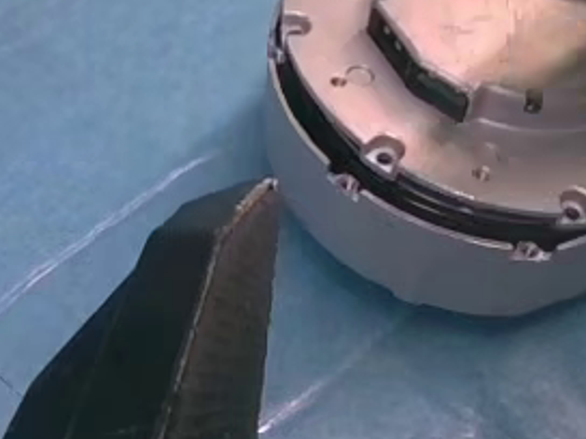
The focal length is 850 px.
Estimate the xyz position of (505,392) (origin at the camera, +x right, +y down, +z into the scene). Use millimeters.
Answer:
(42, 34, 167)

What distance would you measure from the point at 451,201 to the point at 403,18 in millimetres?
37

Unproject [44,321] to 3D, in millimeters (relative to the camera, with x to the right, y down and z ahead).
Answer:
(-47, 19, 169)

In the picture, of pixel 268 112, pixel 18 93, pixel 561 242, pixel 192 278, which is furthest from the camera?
pixel 18 93

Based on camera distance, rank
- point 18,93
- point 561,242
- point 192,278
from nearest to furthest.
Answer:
point 192,278 → point 561,242 → point 18,93

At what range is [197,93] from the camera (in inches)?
8.10

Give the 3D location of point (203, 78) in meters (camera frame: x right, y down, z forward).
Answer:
(-0.021, -0.035, 0.209)

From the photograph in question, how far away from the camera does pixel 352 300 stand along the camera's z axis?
17.7cm

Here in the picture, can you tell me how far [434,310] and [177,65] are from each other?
0.088m

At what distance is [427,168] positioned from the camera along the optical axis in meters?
0.148

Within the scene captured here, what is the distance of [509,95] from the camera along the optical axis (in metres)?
0.147

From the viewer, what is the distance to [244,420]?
8.8 centimetres

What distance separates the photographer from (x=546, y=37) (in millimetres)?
156

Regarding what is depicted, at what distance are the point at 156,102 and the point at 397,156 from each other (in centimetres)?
7.6

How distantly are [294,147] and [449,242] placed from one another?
0.117ft

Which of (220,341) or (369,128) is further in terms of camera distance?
(369,128)

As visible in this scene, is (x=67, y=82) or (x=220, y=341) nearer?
(x=220, y=341)

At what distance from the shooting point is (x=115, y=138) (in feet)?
0.643

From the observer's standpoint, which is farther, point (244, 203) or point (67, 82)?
point (67, 82)

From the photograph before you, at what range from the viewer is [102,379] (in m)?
0.070

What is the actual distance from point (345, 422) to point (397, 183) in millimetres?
46

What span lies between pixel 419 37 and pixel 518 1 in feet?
0.081

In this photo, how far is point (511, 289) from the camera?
0.523ft
